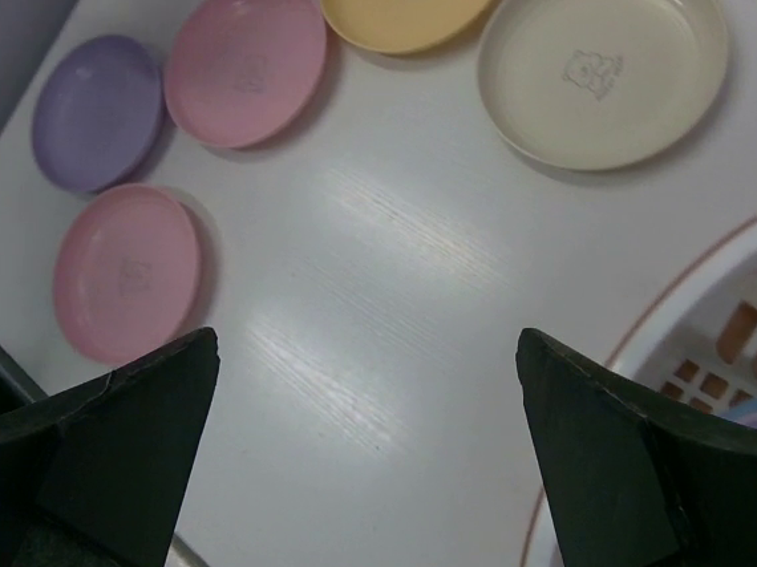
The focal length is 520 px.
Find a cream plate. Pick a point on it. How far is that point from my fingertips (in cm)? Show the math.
Where the fingertips would meet: at (365, 338), depth ≈ 14.9 cm
Cream plate: at (604, 53), depth ≈ 45.1 cm
Forward = object depth - fingertip depth = 45.1 - 14.9 = 30.2 cm
Right of the fingertips ≈ 19.8 cm
Down from the fingertips ≈ -21.0 cm
Total distance = √(forward² + right² + down²) = √(30.2² + 19.8² + (-21.0)²) = 41.8 cm
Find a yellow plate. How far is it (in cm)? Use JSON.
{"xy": [389, 4], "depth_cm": 52.8}
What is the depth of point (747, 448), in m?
0.06
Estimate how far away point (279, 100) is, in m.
0.56
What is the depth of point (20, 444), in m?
0.07
